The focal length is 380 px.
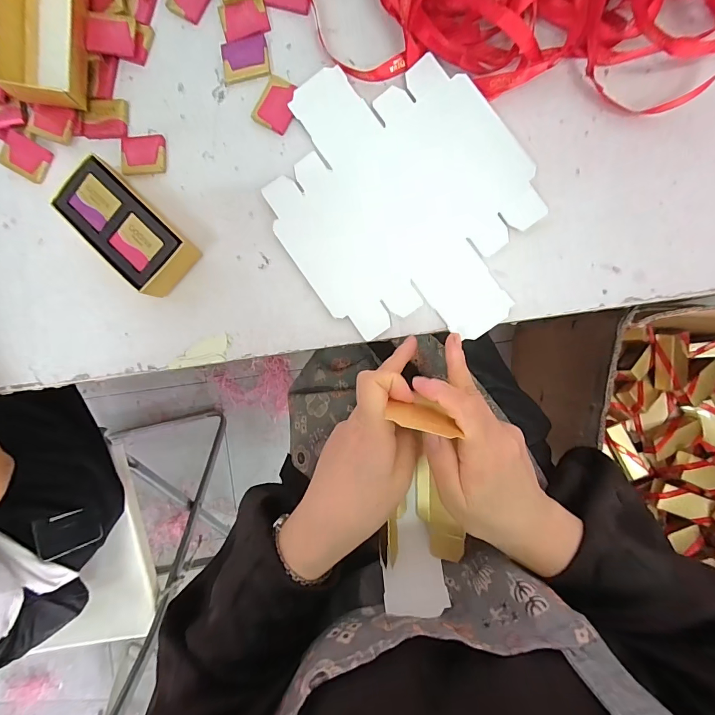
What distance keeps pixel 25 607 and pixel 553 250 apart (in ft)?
2.647

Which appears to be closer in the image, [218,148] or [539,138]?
[539,138]

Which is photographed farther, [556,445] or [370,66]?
[556,445]

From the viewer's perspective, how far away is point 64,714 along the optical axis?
1.302 meters

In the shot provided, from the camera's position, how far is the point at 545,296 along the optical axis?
0.301 m

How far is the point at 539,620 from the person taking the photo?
0.242 meters

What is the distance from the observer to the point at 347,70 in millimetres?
314

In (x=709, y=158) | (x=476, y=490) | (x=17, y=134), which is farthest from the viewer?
(x=17, y=134)

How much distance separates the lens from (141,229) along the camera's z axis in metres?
0.309

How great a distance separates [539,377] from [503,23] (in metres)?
0.613

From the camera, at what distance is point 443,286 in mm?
311

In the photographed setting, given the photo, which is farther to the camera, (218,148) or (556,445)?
(556,445)

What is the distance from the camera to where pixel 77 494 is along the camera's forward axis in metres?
0.607

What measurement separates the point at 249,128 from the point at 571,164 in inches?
10.48

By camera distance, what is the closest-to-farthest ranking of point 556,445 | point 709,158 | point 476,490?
point 476,490 < point 709,158 < point 556,445

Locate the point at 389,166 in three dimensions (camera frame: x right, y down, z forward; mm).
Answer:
(26, -157, 314)

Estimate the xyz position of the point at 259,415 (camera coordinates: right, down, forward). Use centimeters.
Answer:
(-28.6, 17.0, 111.1)

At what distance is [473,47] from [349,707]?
45.3 centimetres

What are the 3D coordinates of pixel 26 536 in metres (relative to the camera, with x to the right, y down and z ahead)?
(-0.461, 0.249, 0.533)

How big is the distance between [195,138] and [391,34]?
0.187 metres

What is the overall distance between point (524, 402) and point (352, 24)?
397 millimetres

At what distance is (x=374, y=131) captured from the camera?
31.4 centimetres

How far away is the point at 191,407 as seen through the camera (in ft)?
3.806
